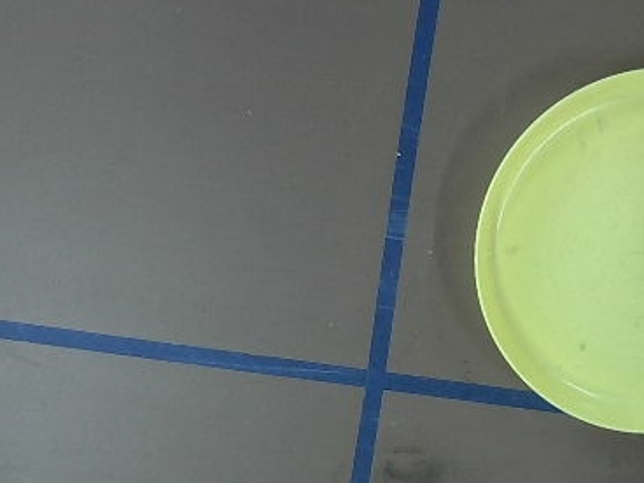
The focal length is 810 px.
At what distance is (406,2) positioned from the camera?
16.20 inches

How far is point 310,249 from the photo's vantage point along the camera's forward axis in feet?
1.400

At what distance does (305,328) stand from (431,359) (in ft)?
0.228

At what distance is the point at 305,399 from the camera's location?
435mm

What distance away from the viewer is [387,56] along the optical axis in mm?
415

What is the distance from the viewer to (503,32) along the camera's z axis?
410 millimetres

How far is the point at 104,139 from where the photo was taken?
42.7 centimetres

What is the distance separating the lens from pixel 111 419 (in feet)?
1.450

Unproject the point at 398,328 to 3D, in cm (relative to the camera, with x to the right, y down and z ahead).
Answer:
(4.1, 4.6, 42.8)

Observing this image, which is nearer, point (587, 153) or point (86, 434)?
point (587, 153)

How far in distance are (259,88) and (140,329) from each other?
14.2cm

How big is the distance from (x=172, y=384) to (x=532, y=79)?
9.77 inches

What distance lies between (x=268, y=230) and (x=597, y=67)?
189mm

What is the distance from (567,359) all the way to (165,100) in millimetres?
250

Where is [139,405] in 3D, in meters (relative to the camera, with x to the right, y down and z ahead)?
(-0.098, 0.088, 0.440)

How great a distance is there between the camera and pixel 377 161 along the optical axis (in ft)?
1.379

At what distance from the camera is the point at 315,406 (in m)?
0.435

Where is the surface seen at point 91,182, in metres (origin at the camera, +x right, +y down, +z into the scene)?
(-0.119, -0.030, 0.430)

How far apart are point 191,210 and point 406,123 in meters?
0.121
